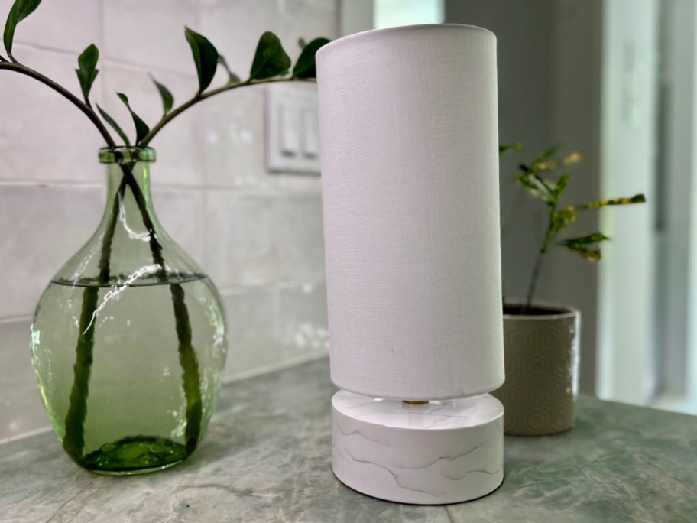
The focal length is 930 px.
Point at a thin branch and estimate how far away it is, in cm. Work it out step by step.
Position in the image: (209, 95)
Opposite edges: (138, 142), (312, 78)
Apparent size = sqrt((312 - 138)**2 + (142 - 78)**2) = 185 px
True size ~ 15.9 cm
Depth = focal length * true size / apparent size = 930 * 15.9 / 185 = 79.9 cm
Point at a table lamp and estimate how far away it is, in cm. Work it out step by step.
Position in the image: (412, 261)
Opposite edges: (408, 28), (419, 502)
Apparent size = sqrt((419 - 408)**2 + (502 - 28)**2) = 474 px
True size ~ 35.6 cm
Depth = focal length * true size / apparent size = 930 * 35.6 / 474 = 69.8 cm
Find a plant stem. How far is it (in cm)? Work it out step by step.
Position in the image: (182, 326)
Opposite edges: (124, 165), (193, 449)
Apparent size = sqrt((193 - 124)**2 + (449 - 165)**2) = 292 px
True size ~ 24.6 cm
Depth = focal length * true size / apparent size = 930 * 24.6 / 292 = 78.3 cm
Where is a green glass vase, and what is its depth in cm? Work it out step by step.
Position in the image: (130, 336)
Opposite edges: (128, 473), (130, 147)
Apparent size = sqrt((130 - 128)**2 + (473 - 147)**2) = 326 px
True size ~ 26.9 cm
Depth = focal length * true size / apparent size = 930 * 26.9 / 326 = 76.7 cm
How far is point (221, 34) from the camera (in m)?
1.057
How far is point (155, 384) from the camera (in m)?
0.759
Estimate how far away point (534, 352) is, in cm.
84.6
